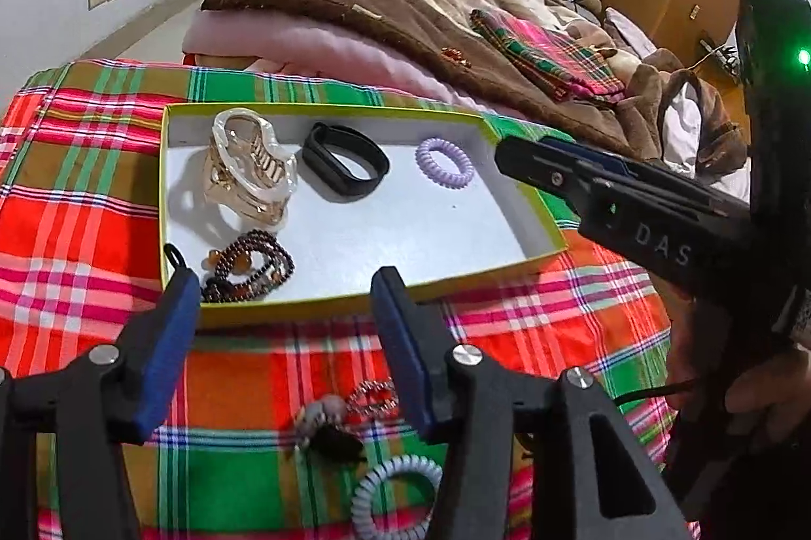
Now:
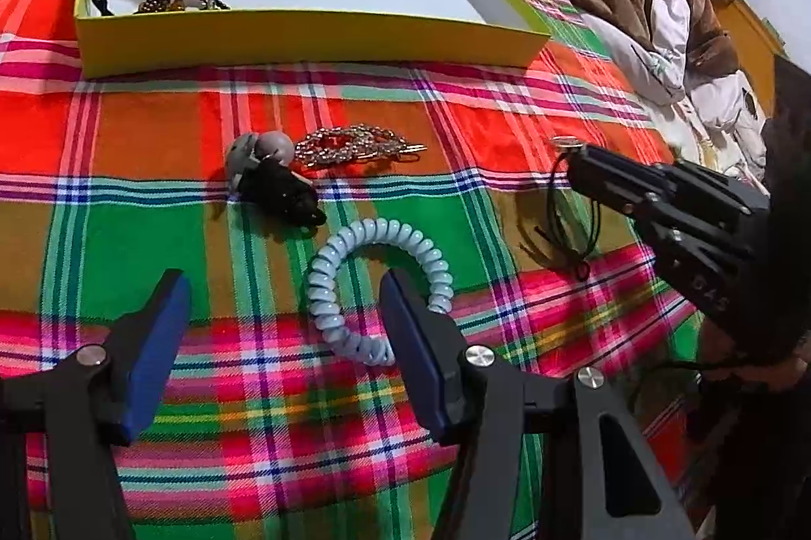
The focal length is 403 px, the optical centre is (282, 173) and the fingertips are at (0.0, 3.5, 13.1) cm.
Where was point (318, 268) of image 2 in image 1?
[359, 494]
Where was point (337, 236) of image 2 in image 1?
[373, 472]
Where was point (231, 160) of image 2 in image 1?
[302, 427]
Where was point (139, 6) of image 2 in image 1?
[210, 255]
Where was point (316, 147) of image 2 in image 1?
[362, 400]
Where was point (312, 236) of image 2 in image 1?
[355, 469]
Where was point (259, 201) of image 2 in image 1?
[318, 448]
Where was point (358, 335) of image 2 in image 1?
[383, 532]
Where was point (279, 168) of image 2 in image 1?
[336, 431]
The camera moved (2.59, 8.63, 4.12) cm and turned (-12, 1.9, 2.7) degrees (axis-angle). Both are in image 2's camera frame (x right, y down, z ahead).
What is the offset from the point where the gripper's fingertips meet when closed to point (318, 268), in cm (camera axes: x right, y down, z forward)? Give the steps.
Match in image 1: (359, 494)
Lens distortion: too large to triangulate
Depth by eye ≈ 13.1 cm
Right of the camera = (x - centre x) × depth / focal length = (318 - 282) × 13.1 / 403 = 1.2 cm
Down from the camera = (y - centre y) × depth / focal length = (268 - 173) × 13.1 / 403 = 3.1 cm
Offset = (right, down, depth) - fingertips = (1.2, 3.1, 13.1) - (0.0, 3.5, 13.1) = (1.2, -0.4, 0.0) cm
Would closing now pinch that exact spot? yes
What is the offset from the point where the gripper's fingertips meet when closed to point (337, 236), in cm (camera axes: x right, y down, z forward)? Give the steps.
Match in image 1: (373, 472)
Lens distortion: too large to triangulate
Depth by eye ≈ 13.8 cm
Right of the camera = (x - centre x) × depth / focal length = (337 - 282) × 13.8 / 403 = 1.9 cm
Down from the camera = (y - centre y) × depth / focal length = (236 - 173) × 13.8 / 403 = 2.2 cm
Offset = (right, down, depth) - fingertips = (1.9, 2.2, 13.8) - (0.0, 3.5, 13.1) = (1.9, -1.3, 0.7) cm
Would closing now pinch that exact spot? maybe
